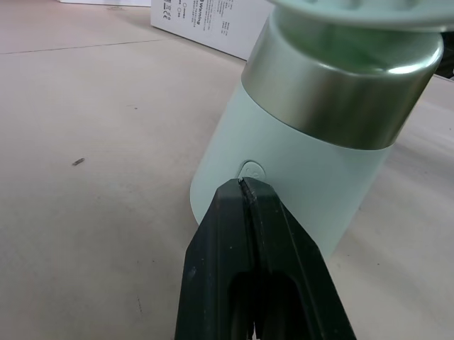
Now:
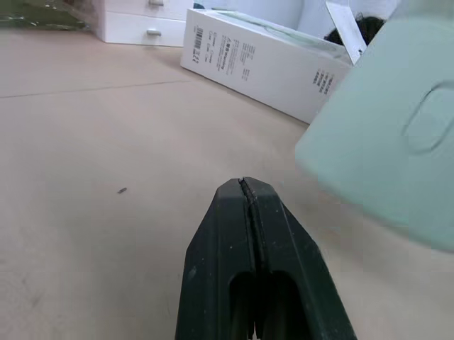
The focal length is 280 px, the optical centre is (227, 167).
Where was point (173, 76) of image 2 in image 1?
[142, 35]
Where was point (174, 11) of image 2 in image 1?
out of view
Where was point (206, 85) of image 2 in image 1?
[181, 44]
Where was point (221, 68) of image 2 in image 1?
[197, 23]
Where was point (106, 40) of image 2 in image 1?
[63, 1]
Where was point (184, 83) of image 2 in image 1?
[155, 43]
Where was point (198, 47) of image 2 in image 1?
[168, 1]
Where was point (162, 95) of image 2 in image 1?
[130, 55]
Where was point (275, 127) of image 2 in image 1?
hidden
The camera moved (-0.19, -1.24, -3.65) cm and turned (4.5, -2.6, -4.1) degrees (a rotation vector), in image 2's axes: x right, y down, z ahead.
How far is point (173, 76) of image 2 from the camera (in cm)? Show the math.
Same point in image 1: (142, 35)
Lens distortion: small
With the camera's turn undone = (142, 35) rotated by (-4.5, 2.6, 4.1) degrees = (167, 57)
Parallax in y = 57 - 76 = -19 px
Pixels from centre = 57 - 167 = -110 px
Depth = (focal length * move down - pixels from centre * move ahead) / parallax = (280 * (-1.24) - (-110) * (-3.65)) / (-19) = (-347.2 - 401.5) / (-19) = -748.7 / (-19) = 39.4 cm
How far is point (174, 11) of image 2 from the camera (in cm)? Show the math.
Same point in image 1: out of view, so can't triangulate
Depth: about 48.6 cm
